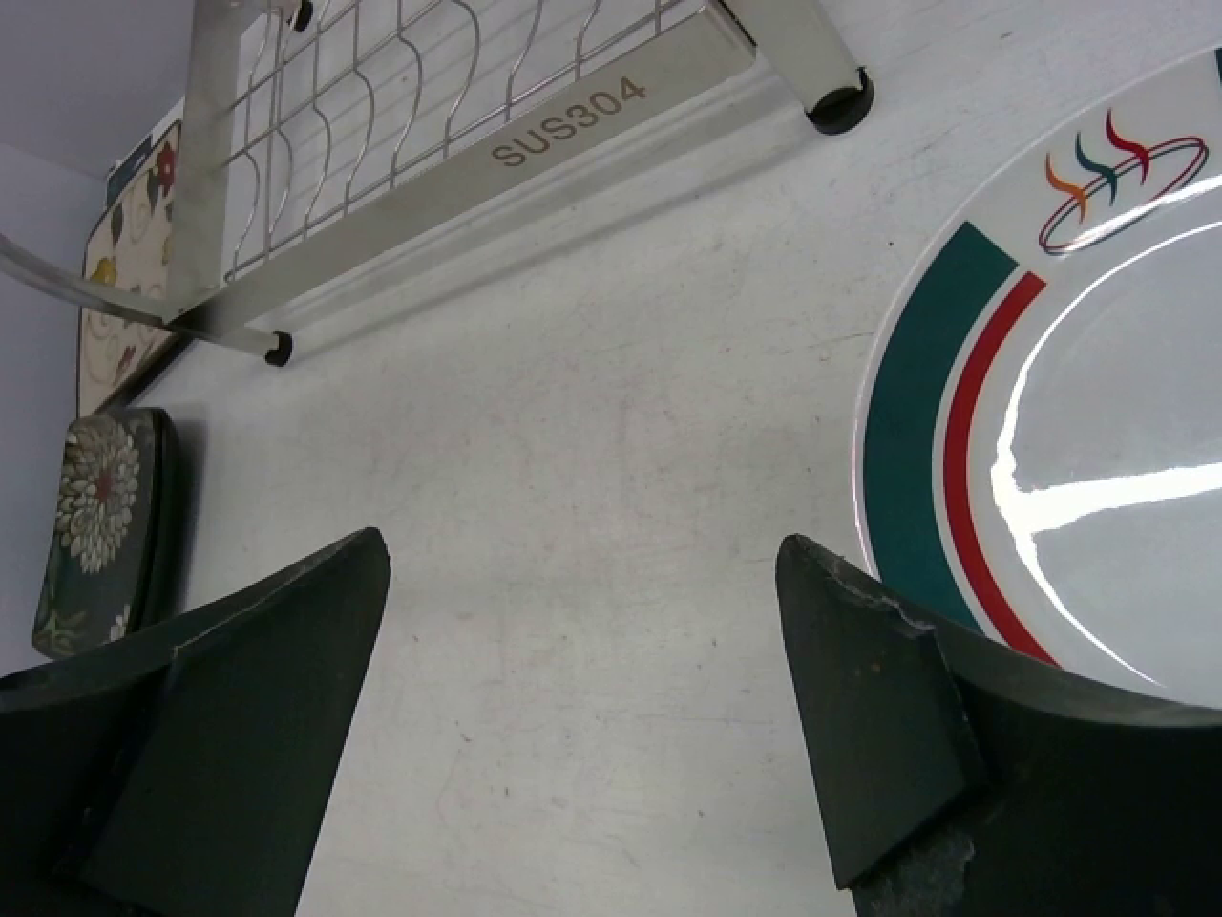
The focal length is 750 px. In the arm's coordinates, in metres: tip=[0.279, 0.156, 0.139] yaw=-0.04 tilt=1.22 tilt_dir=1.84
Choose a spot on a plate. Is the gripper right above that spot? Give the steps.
Plate: at (1037, 457)
Spot straight below the gripper: (833, 589)
Gap right in the image ≈ 0.065 m
Gap up in the image ≈ 0.034 m
Image right, in the arm's axes = (cos(yaw), sin(yaw)) = (cos(-0.04), sin(-0.04)) = (0.999, -0.040)
Image up, in the arm's axes = (-sin(yaw), cos(yaw)) = (0.040, 0.999)
Move = gap right × image right + gap up × image up = 0.065 × (0.999, -0.040) + 0.034 × (0.040, 0.999) = (0.066, 0.031) m
Goal = tip + move = (0.279, 0.156) + (0.066, 0.031) = (0.345, 0.187) m
Length of the move = √(0.066² + 0.031²) = 0.073 m
Lined up (within 0.02 m)? 0.073 ≥ 0.02, so no
